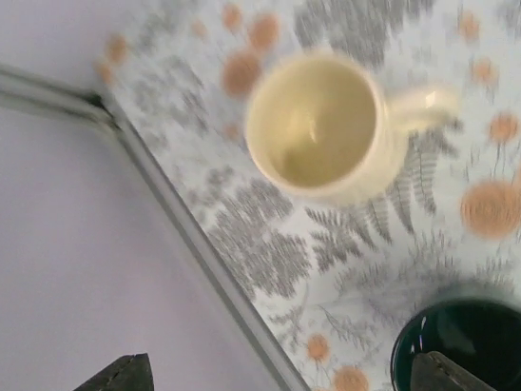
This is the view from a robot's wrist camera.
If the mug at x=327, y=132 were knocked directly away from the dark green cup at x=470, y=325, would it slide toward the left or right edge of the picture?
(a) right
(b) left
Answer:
b
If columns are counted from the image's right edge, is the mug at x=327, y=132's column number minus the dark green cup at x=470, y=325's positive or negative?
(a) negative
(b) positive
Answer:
b
